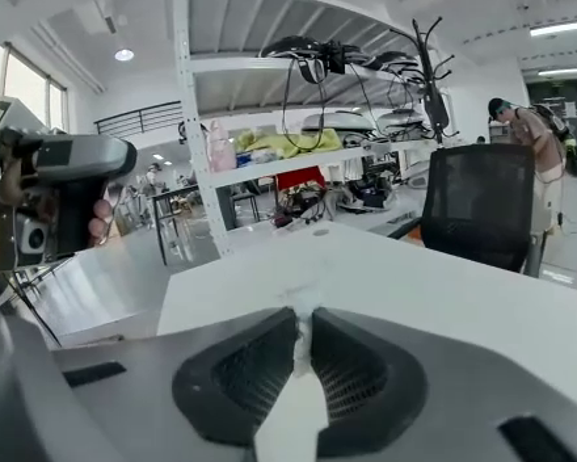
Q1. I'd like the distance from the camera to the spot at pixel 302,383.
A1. Roughly 22.6cm.

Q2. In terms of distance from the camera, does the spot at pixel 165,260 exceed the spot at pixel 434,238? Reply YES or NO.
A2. YES.

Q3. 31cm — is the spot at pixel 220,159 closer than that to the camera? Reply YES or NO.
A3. NO.

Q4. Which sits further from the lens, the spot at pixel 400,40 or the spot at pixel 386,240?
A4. The spot at pixel 400,40.

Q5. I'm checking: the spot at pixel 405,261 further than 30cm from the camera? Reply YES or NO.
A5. YES.

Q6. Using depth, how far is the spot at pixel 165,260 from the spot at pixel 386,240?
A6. Roughly 217.1cm.

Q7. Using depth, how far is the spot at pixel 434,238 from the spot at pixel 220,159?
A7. Roughly 99.4cm.

